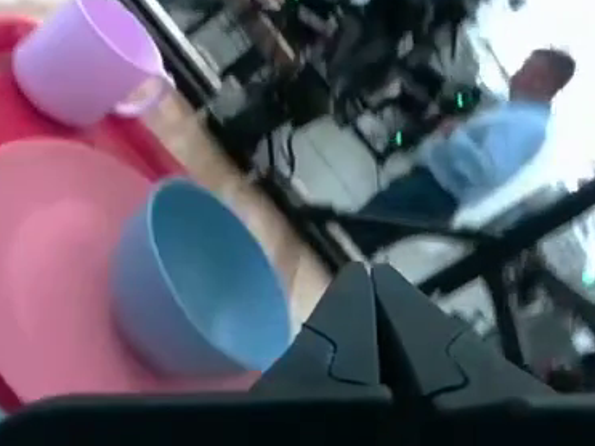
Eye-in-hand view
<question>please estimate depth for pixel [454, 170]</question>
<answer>About 1.79 m.</answer>
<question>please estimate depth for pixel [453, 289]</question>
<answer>About 0.78 m.</answer>
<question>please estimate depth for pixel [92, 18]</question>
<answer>About 0.43 m.</answer>
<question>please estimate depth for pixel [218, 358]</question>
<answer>About 0.31 m.</answer>
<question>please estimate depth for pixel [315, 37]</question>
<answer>About 0.59 m.</answer>
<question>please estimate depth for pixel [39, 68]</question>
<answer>About 0.40 m.</answer>
